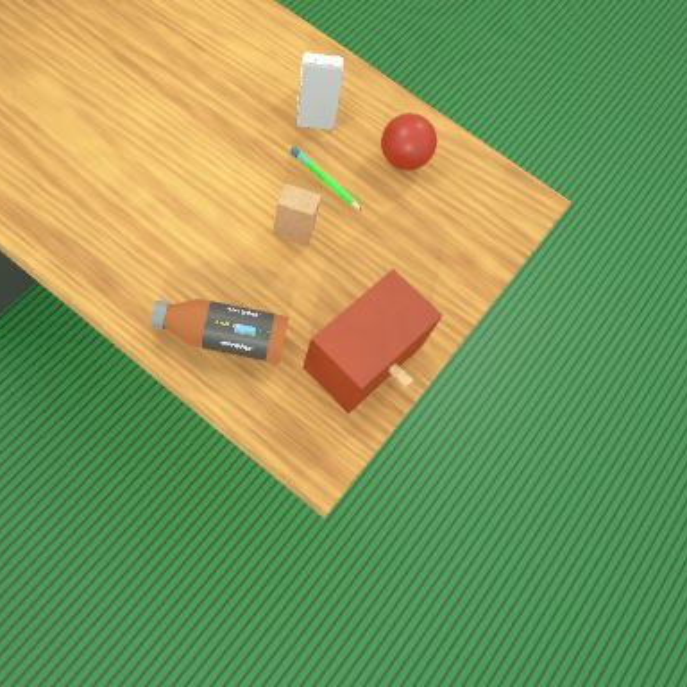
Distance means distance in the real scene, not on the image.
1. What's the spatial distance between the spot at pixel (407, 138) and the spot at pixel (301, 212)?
17 centimeters
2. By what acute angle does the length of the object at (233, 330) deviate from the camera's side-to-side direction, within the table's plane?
9 deg
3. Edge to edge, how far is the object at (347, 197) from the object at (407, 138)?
6 centimeters
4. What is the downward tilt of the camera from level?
65 deg
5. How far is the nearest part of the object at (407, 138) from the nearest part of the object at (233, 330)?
24 centimeters
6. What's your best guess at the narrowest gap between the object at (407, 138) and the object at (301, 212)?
12 centimeters
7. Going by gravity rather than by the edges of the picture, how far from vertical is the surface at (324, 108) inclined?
22 deg
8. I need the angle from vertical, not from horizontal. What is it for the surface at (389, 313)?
90 deg
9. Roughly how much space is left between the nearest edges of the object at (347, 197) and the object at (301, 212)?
5 centimeters
